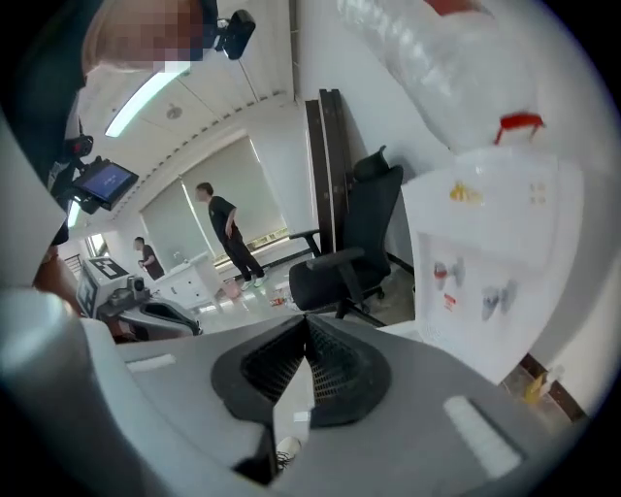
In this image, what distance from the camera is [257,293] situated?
6.125ft

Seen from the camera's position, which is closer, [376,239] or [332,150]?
[376,239]

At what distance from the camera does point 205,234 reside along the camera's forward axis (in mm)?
2513

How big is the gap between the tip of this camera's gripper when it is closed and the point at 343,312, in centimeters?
89.8

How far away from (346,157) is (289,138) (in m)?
1.528

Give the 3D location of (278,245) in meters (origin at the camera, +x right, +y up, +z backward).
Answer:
(-0.535, -0.014, -2.547)

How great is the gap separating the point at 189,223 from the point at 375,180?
10.445 feet

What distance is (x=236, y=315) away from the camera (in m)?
1.516

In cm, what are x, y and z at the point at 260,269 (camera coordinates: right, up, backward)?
(-75.6, -38.8, -219.1)

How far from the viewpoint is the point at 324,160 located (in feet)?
3.609

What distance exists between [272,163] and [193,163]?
5.036ft

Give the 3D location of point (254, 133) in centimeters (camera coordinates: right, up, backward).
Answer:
(-89.1, 180.8, -197.9)

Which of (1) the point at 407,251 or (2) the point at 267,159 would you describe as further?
(2) the point at 267,159

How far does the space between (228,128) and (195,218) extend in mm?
1747

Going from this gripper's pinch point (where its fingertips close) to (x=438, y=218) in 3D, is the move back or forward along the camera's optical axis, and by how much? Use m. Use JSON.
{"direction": "forward", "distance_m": 0.088}

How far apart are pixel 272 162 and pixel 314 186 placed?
142.7cm

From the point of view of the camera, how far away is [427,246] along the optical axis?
0.799 feet

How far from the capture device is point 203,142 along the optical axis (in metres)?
1.873

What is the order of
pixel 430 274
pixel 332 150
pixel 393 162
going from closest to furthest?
pixel 430 274 < pixel 393 162 < pixel 332 150

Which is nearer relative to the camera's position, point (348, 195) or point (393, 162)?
point (393, 162)

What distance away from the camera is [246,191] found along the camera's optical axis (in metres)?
2.378

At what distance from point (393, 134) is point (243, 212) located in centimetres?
247.1

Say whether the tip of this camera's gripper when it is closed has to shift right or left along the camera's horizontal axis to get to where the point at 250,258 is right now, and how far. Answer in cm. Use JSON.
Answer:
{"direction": "left", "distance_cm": 86.2}

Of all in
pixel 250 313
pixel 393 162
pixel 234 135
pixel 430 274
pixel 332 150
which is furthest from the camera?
pixel 234 135

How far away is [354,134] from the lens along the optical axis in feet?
3.283

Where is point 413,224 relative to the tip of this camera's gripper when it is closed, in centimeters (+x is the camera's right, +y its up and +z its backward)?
(22.1, 9.3, -15.6)

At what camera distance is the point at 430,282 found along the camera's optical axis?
0.274 metres
